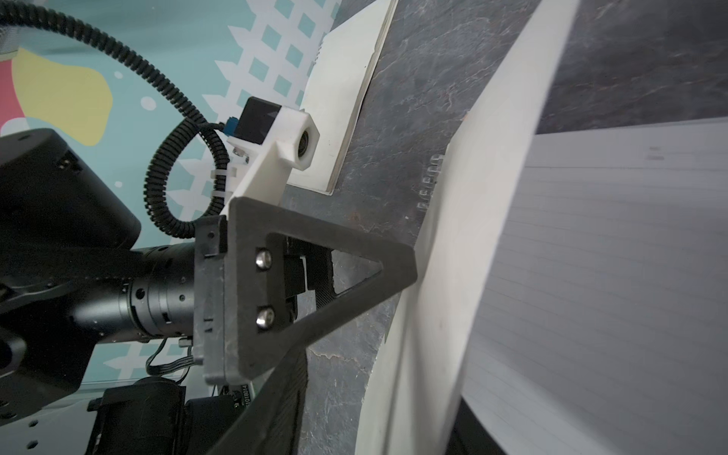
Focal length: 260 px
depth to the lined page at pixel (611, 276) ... 121mm.
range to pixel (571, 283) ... 131mm.
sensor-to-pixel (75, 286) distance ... 135mm.
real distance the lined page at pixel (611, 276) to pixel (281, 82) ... 571mm.
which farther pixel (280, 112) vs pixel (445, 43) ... Pixel (445, 43).
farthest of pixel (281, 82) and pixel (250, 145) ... Pixel (281, 82).
